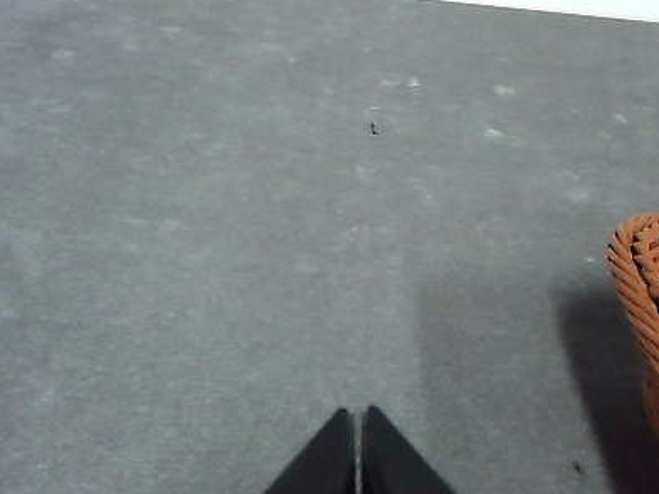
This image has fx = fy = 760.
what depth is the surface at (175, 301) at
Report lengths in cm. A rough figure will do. 33 centimeters.
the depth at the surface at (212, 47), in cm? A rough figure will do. 57 centimeters.
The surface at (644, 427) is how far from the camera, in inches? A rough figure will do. 11 inches.
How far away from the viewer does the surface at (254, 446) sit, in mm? 270 millimeters.
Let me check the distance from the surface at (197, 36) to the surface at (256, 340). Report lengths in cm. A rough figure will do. 34 centimeters.
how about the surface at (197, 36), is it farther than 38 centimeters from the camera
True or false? True.
